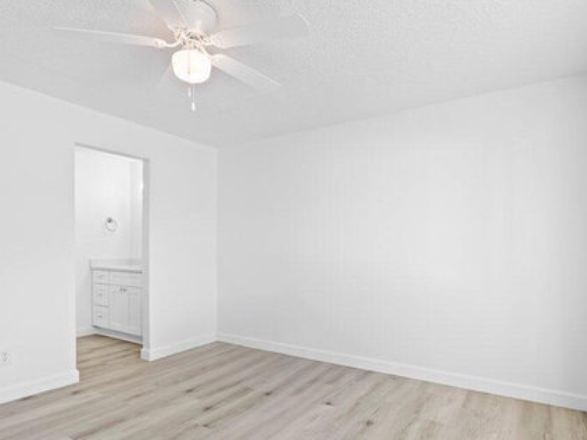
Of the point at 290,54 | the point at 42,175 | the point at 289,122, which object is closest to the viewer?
the point at 290,54

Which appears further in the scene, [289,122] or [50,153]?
[289,122]

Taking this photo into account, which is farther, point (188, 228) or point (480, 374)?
point (188, 228)

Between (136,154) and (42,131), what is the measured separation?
0.82 metres

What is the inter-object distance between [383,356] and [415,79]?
2.32m

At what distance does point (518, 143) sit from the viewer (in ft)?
9.11

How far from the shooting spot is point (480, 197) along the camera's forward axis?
9.49ft

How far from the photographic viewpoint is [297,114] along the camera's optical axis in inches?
135

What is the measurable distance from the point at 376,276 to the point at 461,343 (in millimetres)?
896

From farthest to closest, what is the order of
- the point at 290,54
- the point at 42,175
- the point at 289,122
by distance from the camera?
the point at 289,122 > the point at 42,175 > the point at 290,54

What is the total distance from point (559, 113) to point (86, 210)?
525cm

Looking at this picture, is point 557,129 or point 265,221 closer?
point 557,129

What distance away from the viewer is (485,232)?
2856 millimetres

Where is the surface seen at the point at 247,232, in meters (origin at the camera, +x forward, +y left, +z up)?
(4.28, 0.53, -0.16)

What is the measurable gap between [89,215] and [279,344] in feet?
10.3

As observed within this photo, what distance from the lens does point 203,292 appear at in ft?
14.2

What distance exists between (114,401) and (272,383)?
47.4 inches

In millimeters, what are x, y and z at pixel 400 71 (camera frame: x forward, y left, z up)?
(2573, -736, 1003)

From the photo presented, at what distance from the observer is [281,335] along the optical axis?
3909 mm

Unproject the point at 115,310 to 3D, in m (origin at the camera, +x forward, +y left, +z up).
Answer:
(4.49, 2.19, -1.13)

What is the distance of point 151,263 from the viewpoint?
150 inches

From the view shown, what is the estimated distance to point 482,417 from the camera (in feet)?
7.64

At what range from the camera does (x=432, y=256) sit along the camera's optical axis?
10.1ft
